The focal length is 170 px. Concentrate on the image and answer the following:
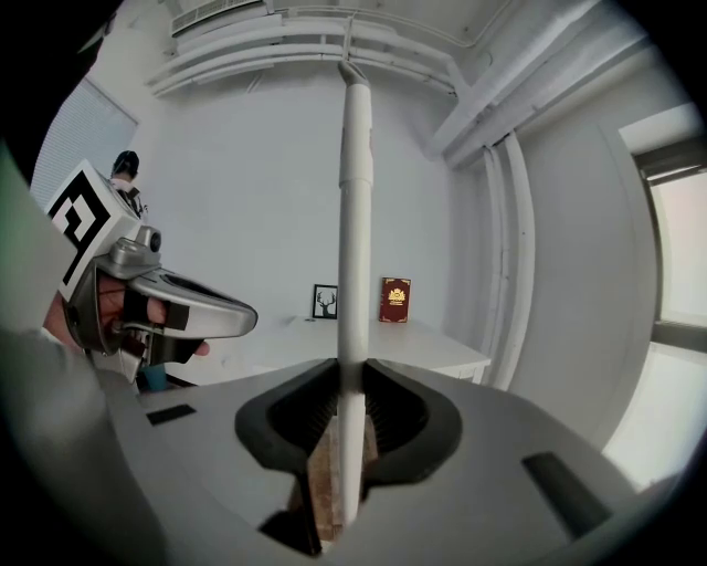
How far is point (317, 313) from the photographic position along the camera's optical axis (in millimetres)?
984

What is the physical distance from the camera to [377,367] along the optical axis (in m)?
0.095

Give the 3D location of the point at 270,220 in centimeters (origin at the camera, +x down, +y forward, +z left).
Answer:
(-37.4, 95.1, 52.8)

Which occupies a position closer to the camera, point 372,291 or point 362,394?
point 362,394

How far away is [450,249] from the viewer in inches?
43.39

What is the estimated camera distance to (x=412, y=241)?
1064mm

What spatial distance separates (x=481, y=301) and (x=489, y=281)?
0.565 feet

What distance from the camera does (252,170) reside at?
92.1cm

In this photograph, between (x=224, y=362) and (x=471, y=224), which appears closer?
(x=224, y=362)

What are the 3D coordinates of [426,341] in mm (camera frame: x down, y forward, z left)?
(277, 704, -329)

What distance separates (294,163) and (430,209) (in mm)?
989

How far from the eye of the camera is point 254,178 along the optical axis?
92.6 centimetres

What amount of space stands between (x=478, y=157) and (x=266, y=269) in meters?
1.766

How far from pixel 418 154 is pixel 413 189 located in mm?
334

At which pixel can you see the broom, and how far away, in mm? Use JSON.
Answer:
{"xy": [355, 220], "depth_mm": 101}

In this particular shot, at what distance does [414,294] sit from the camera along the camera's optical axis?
1.075 metres

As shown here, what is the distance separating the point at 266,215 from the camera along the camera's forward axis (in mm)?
947
